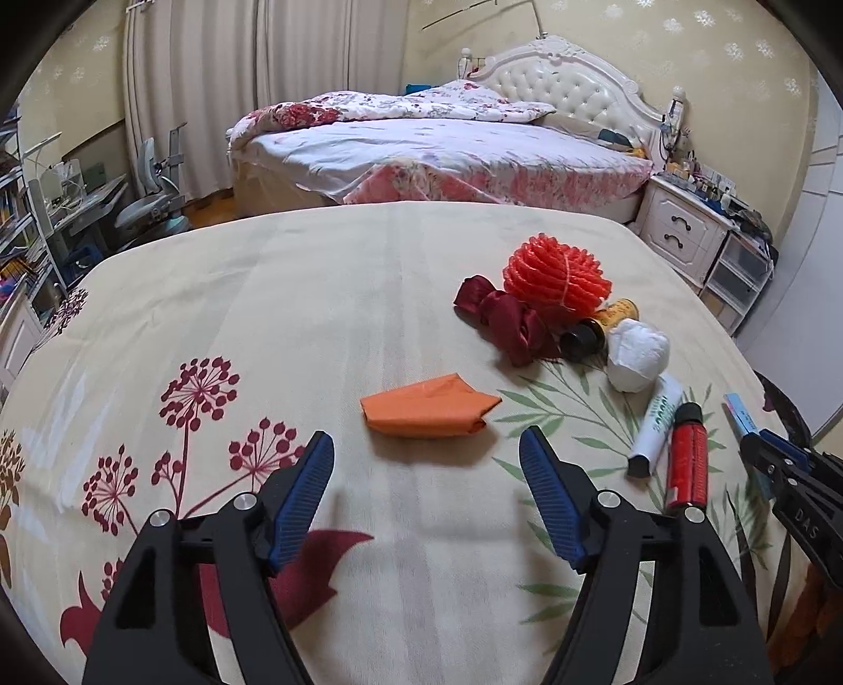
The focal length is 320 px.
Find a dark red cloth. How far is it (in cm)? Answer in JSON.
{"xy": [519, 331], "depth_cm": 16.2}
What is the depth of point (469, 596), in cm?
9.7
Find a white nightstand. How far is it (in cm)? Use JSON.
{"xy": [680, 229], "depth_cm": 123.7}
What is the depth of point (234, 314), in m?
0.20
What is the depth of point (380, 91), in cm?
226.7
